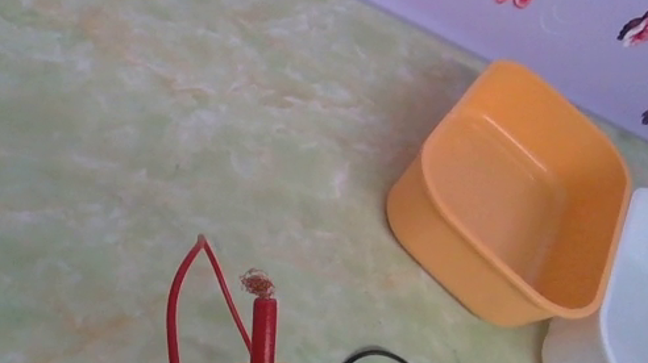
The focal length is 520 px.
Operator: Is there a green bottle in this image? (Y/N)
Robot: N
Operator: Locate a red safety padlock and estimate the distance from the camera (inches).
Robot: I'd need a view that shows the red safety padlock, and this one doesn't.
